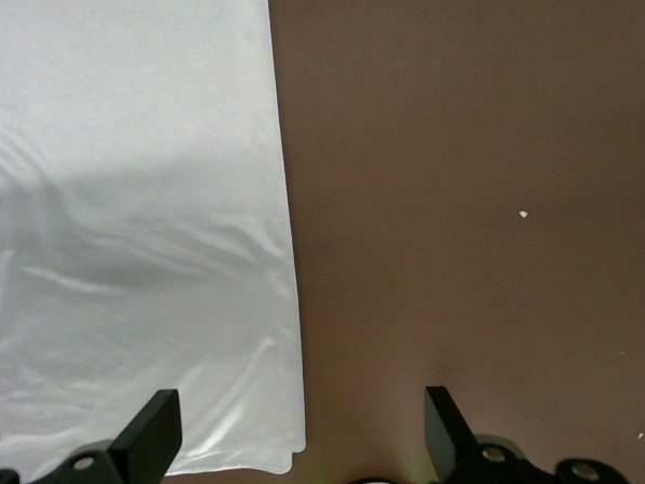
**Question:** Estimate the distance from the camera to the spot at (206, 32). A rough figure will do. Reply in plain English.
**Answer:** The distance from the camera to the spot at (206, 32) is 437mm.

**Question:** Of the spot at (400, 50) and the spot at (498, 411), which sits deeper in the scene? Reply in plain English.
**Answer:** Of the pair the spot at (400, 50) and the spot at (498, 411), the one farther out is the spot at (498, 411).

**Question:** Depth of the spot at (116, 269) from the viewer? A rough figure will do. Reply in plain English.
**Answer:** The range from the camera to the spot at (116, 269) is 507mm.

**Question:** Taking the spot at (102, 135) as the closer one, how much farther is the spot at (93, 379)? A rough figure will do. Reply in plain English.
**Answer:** The spot at (93, 379) sits deeper in the scene than the spot at (102, 135), by 93mm.

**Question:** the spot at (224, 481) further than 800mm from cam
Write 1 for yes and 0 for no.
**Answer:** 0

